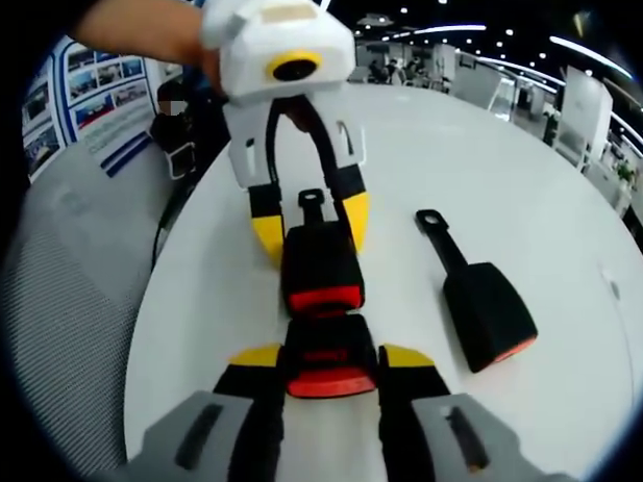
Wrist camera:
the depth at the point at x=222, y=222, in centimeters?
23.0 cm.

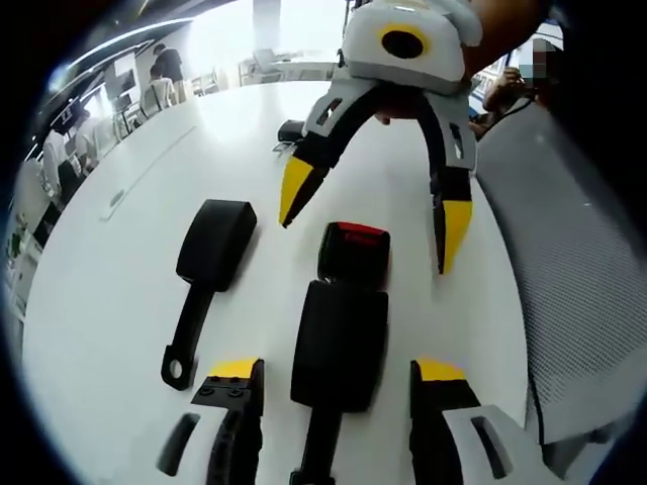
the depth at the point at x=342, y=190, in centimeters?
21.2 cm.

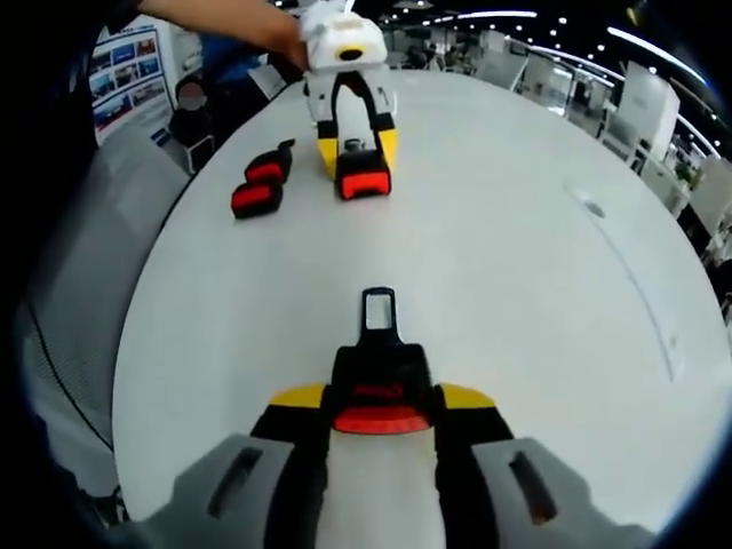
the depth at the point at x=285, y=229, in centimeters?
21.0 cm.

